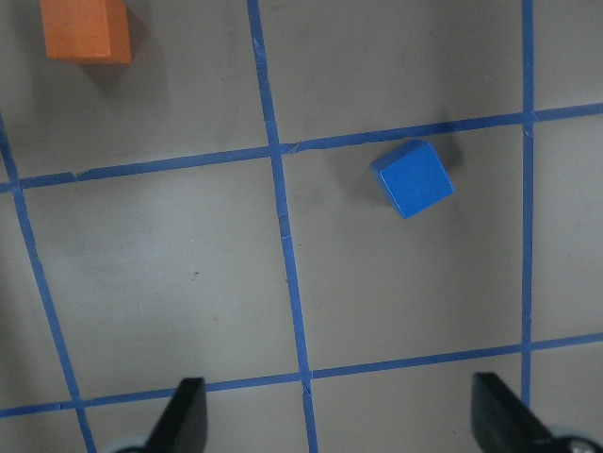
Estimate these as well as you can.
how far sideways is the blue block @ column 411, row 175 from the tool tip Right 7.7 cm
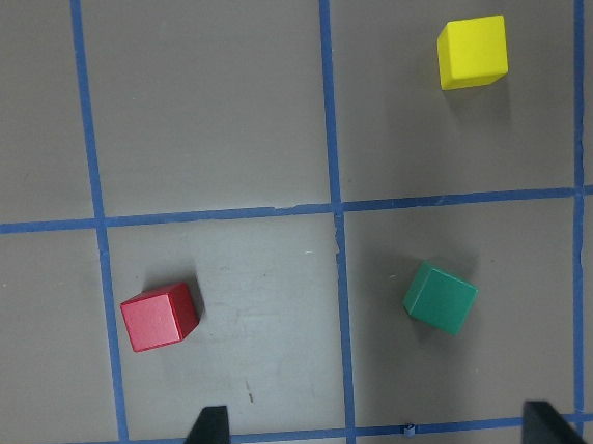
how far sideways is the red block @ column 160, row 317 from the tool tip Left 17.5 cm
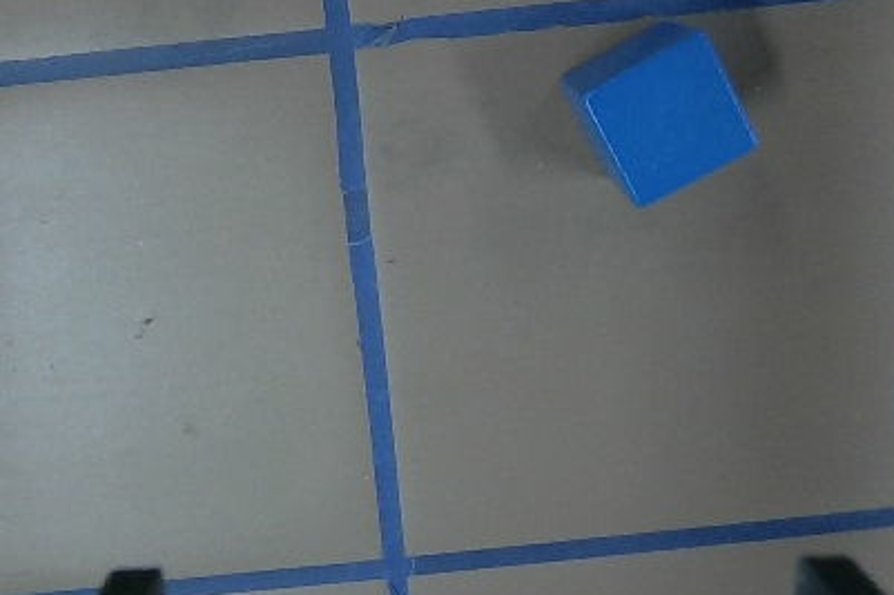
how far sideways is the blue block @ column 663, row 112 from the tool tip Right 8.2 cm
